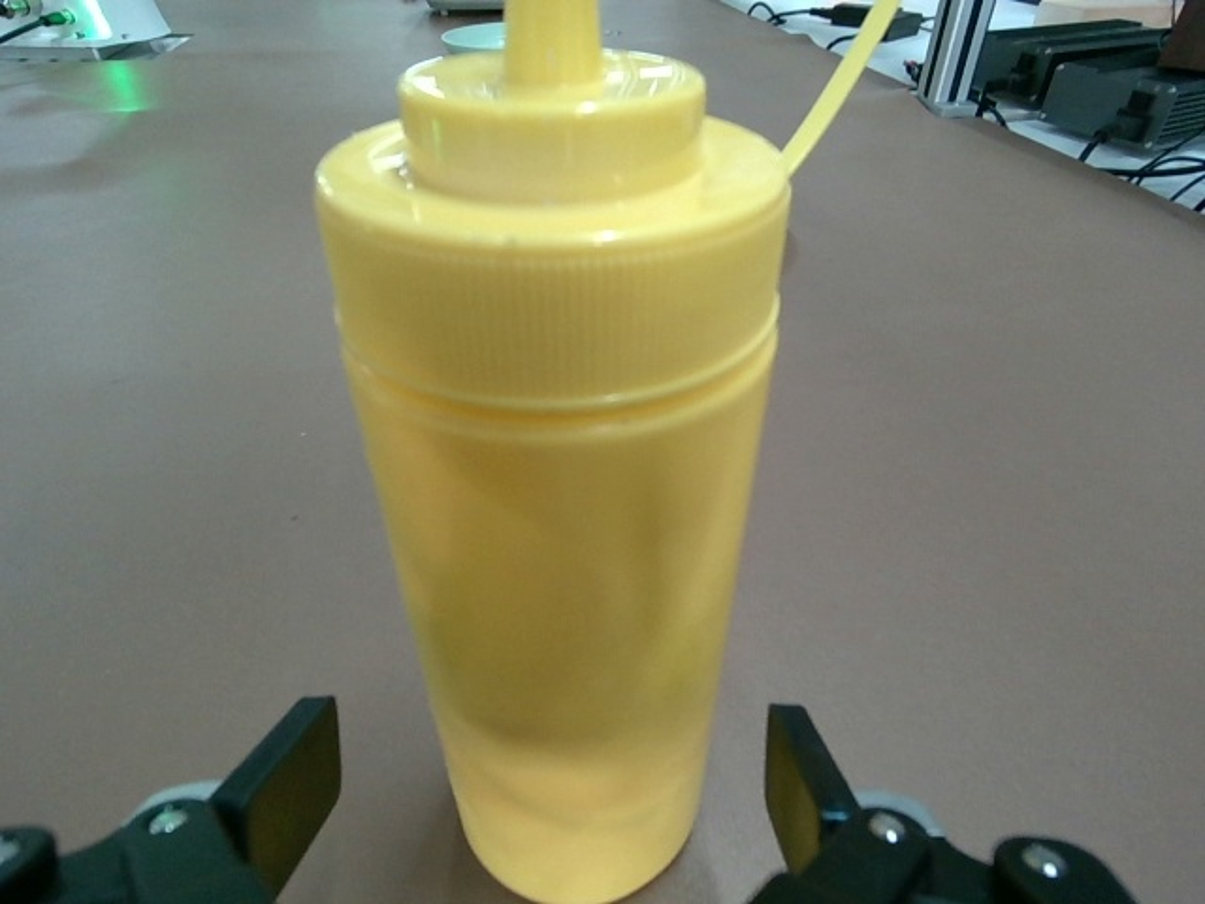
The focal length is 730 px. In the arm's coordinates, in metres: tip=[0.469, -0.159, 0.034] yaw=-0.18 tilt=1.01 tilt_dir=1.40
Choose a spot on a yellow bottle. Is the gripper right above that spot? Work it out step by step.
Yellow bottle: pixel (554, 243)
Going straight down, the gripper lands at: (559, 720)
Offset right in the picture ~ 0.007 m
Offset up in the picture ~ -0.021 m (as if seen from straight overhead; perspective puts the point's pixel above the landing spot)
Picture right, in the arm's axes = (cos(yaw), sin(yaw)) = (cos(-0.18), sin(-0.18)) = (0.984, -0.179)
Picture up, in the arm's axes = (-sin(yaw), cos(yaw)) = (0.179, 0.984)
Move = offset right * picture right + offset up * picture up = 0.007 * (0.984, -0.179) + (-0.021) * (0.179, 0.984) = (0.003, -0.022) m
New position = tip + move = (0.469, -0.159) + (0.003, -0.022) = (0.472, -0.181) m
Distance to move = sqrt(0.003**2 + (-0.022)**2) = 0.022 m
Lined up (within 0.02 m)? 0.022 >= 0.02, so no
